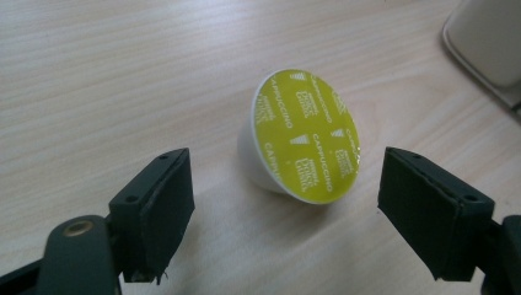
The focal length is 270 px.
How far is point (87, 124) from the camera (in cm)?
13.2
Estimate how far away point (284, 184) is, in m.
0.09
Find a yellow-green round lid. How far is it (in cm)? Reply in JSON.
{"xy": [305, 130], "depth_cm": 10.1}
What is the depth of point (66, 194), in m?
0.12
